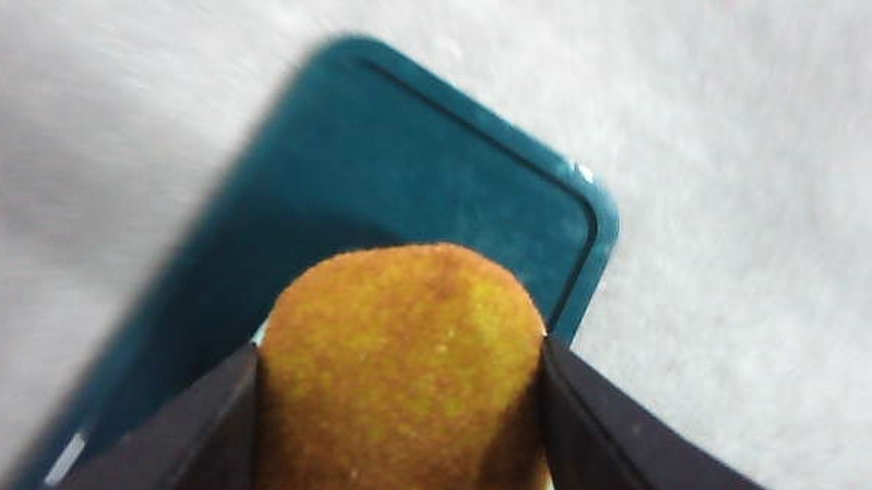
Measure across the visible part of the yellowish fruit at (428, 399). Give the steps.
Real size ≈ 4.4 cm
Edge pixels: (262, 399), (534, 399)
Size in the image = 534 - 262 = 272 px
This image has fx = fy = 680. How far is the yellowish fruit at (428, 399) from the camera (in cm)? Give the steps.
Distance from the camera = focal length * real size / size in the image = 680 * 4.4 / 272 = 11.0 cm
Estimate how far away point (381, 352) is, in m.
0.106
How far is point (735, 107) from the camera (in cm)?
36.2
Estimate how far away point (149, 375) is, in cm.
26.5
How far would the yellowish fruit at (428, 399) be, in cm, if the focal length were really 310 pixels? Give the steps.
Distance from the camera = focal length * real size / size in the image = 310 * 4.4 / 272 = 5.0 cm
